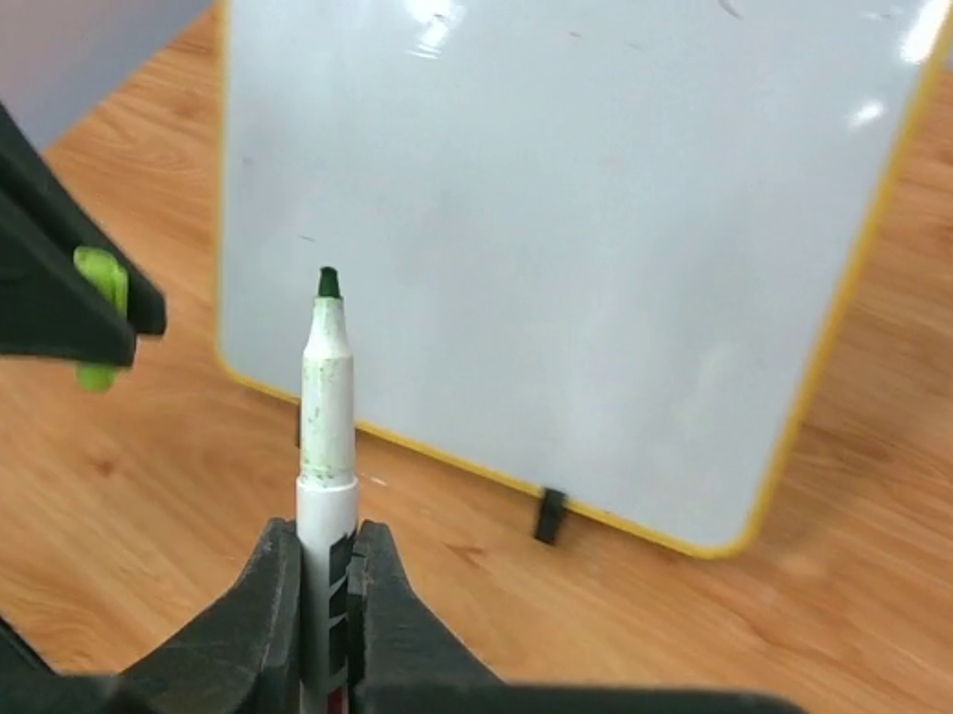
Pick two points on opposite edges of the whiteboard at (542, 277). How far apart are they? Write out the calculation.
Real size ≈ 34.8 cm
Edges: (218, 277), (850, 277)
Apparent size = 850 − 218 = 632 px
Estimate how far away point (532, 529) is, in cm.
45.9
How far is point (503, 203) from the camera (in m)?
0.393
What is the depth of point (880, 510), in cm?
42.0
